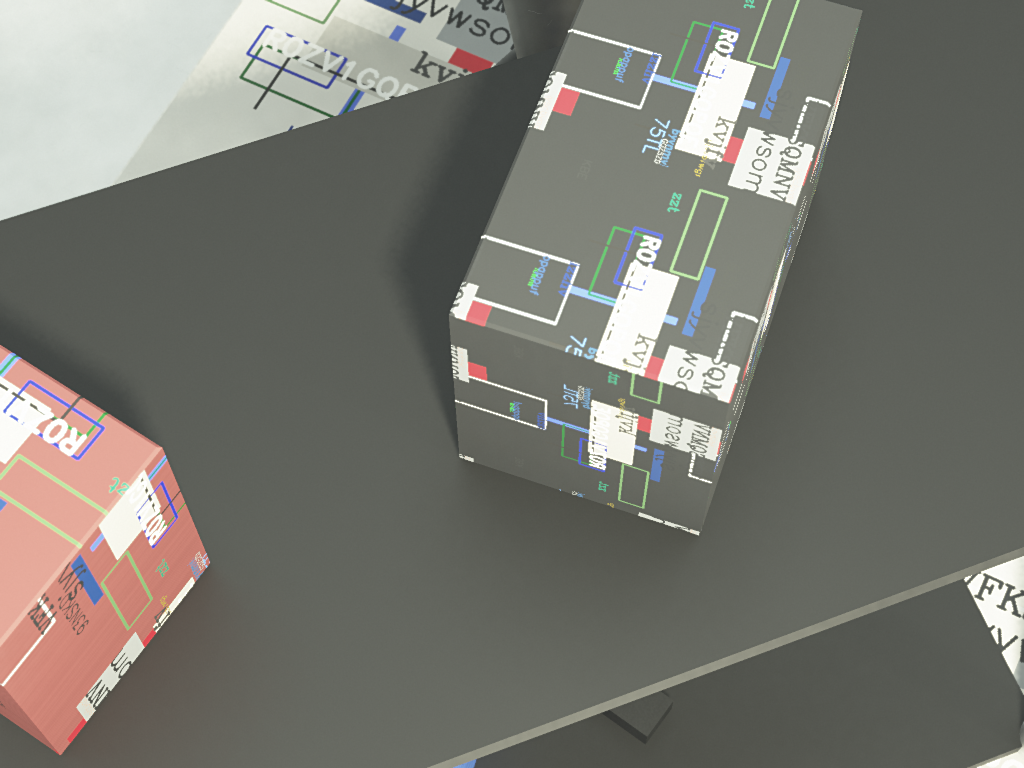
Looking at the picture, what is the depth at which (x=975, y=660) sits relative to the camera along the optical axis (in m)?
0.773

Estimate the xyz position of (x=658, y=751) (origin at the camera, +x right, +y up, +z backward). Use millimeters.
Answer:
(59, -148, -757)

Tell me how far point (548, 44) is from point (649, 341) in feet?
0.882

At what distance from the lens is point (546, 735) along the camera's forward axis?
760 mm

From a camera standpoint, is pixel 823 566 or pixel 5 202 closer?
pixel 823 566

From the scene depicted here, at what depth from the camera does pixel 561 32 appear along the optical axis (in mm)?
661

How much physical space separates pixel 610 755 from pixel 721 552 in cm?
28.9

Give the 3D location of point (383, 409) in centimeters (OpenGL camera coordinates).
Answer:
(-3.5, -0.7, -50.6)

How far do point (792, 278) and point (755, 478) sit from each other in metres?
0.062

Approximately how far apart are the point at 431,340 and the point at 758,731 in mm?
313

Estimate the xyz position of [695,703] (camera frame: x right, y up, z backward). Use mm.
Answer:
(75, -130, -765)

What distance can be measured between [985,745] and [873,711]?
0.046 meters

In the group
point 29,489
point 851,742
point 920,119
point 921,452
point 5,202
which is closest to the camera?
point 29,489

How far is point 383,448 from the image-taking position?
1.645 ft

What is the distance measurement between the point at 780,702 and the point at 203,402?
34.5 centimetres

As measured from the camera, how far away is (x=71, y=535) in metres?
0.412

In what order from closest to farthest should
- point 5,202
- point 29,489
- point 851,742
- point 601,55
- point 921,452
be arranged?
point 29,489 → point 601,55 → point 921,452 → point 851,742 → point 5,202

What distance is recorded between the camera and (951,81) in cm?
55.3

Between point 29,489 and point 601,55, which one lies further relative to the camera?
point 601,55

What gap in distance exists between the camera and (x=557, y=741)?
759 mm

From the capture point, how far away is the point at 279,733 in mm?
467

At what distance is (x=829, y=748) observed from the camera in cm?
75.7
